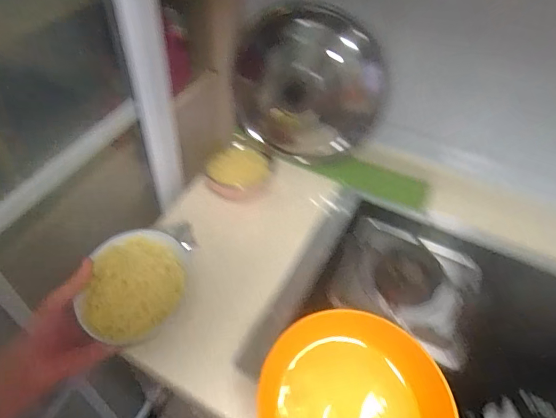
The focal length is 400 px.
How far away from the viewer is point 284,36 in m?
0.839

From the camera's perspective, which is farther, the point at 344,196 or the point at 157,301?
the point at 344,196

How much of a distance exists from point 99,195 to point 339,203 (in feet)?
1.587

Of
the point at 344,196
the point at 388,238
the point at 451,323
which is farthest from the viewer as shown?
the point at 344,196

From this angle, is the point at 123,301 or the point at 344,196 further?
the point at 344,196

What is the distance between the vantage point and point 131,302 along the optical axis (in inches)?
16.10

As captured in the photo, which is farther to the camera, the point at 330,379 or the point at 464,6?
the point at 464,6

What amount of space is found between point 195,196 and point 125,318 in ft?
1.502

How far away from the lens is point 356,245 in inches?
31.21

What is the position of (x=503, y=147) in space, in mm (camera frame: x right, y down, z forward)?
(459, -129, 874)

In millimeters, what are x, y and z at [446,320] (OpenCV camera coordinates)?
(268, 176, 702)

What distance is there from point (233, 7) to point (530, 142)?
2.181ft

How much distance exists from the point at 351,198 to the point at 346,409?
52.7 cm

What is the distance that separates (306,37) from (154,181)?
43.4 centimetres

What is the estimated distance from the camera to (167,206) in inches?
32.27

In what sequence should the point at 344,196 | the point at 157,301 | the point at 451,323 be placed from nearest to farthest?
the point at 157,301
the point at 451,323
the point at 344,196

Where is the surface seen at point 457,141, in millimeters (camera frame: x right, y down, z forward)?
(378, -146, 896)

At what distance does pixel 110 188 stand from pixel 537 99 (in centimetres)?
82.4

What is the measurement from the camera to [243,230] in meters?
0.812

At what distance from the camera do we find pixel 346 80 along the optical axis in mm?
897

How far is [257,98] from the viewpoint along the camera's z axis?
97.0 centimetres

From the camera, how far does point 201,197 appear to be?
0.838 meters

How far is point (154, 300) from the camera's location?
40.7cm
